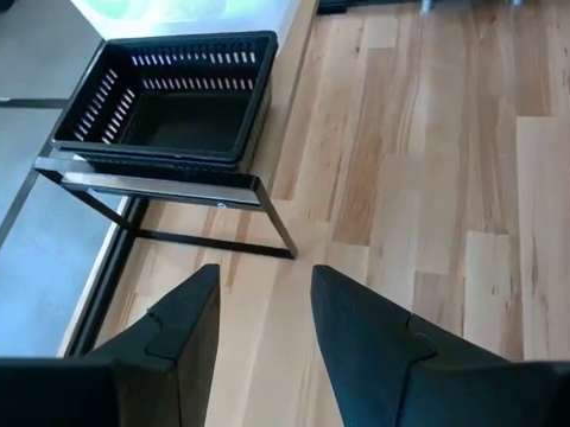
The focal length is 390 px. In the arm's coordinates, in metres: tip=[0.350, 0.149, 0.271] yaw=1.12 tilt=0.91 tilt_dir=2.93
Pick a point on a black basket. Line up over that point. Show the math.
Black basket: pixel (168, 108)
Spot straight below the gripper: (343, 390)
Error right in the picture: about -0.114 m
Error up in the picture: about 0.219 m
Picture right, in the arm's axes = (cos(yaw), sin(yaw)) = (cos(1.12), sin(1.12)) = (0.436, 0.900)
Picture up, in the arm's axes = (-sin(yaw), cos(yaw)) = (-0.900, 0.436)
Move = error right * picture right + error up * picture up = -0.114 * (0.436, 0.900) + 0.219 * (-0.900, 0.436) = (-0.247, -0.007) m
Target = tip + move = (0.350, 0.149) + (-0.247, -0.007) = (0.103, 0.142) m
Length of the move = sqrt((-0.247)^2 + (-0.007)^2) = 0.247 m
Lined up before the move (within 0.02 m)? 0.247 >= 0.02, so no
